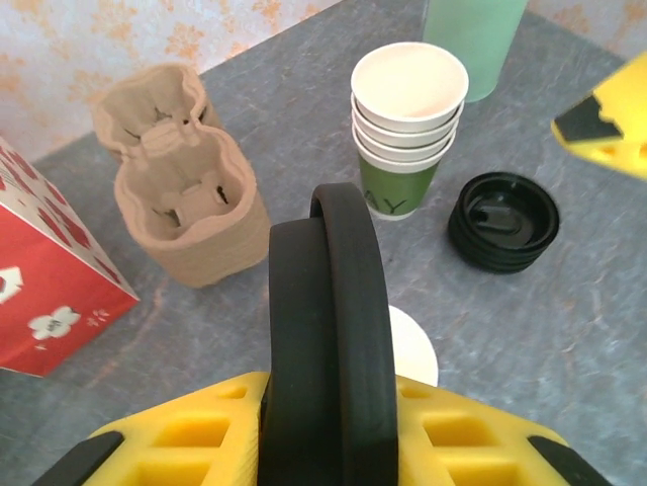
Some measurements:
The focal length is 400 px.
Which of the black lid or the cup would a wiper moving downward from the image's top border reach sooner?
the cup
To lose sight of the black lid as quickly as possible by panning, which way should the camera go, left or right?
left
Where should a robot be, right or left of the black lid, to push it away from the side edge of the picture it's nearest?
right
